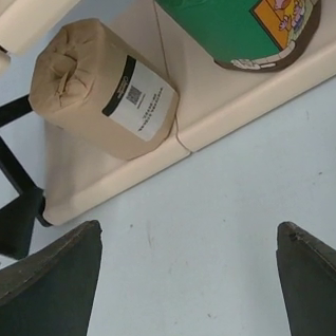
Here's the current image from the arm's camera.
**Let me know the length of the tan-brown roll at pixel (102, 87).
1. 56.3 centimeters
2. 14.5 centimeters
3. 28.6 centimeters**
2. 14.5 centimeters

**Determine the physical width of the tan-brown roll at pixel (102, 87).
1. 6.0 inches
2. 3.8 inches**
2. 3.8 inches

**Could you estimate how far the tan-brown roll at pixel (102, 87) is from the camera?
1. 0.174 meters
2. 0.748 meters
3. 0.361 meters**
3. 0.361 meters

